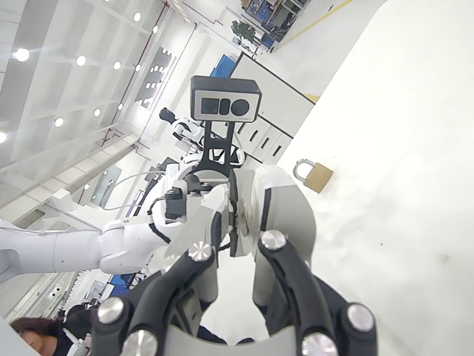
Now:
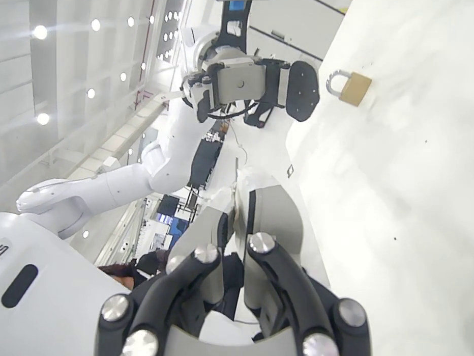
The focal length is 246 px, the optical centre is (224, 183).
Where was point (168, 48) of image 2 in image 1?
[148, 95]
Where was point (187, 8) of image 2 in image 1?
[173, 66]
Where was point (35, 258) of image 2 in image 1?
out of view
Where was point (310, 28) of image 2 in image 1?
[279, 107]
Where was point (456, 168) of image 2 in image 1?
[410, 279]
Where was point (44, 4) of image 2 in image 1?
[33, 31]
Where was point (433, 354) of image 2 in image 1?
out of view
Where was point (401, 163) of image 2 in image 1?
[359, 262]
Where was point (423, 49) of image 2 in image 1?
[379, 158]
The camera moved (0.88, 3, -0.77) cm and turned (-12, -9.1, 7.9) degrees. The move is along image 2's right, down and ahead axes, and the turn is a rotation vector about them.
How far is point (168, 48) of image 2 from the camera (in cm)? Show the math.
Same point in image 1: (148, 95)
Lens distortion: small
Without the rotation = (148, 95) rotated by (12, 9.1, -7.9) degrees = (168, 46)
Disparity in y = 46 - 48 = -2 px, too small to triangulate
Depth ≈ 579.5 cm
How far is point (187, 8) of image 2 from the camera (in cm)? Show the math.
Same point in image 1: (173, 66)
Lens distortion: small
Without the rotation = (173, 66) rotated by (12, 9.1, -7.9) degrees = (188, 6)
Disparity in y = 6 - 8 = -2 px, too small to triangulate
Depth ≈ 543.8 cm
